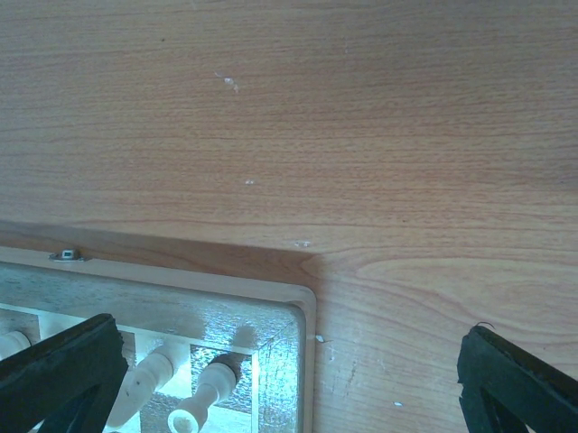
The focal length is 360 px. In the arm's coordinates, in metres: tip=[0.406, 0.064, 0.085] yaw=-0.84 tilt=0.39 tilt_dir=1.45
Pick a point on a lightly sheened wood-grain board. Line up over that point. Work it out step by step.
Lightly sheened wood-grain board: pixel (374, 153)
Going straight down, the gripper lands at: (334, 265)
Gap right in the image ~ 0.016 m
Gap up in the image ~ 0.052 m
Image right, in the arm's axes = (cos(yaw), sin(yaw)) = (cos(-0.84), sin(-0.84)) = (0.667, -0.745)
Image up, in the arm's axes = (-sin(yaw), cos(yaw)) = (0.745, 0.667)
Move = gap right * image right + gap up * image up = 0.016 * (0.667, -0.745) + 0.052 * (0.745, 0.667) = (0.049, 0.023) m
Target = tip + move = (0.406, 0.064) + (0.049, 0.023) = (0.455, 0.087) m
Distance to move = sqrt(0.049**2 + 0.023**2) = 0.054 m
Lined up before the move (within 0.02 m)? 0.054 >= 0.02, so no
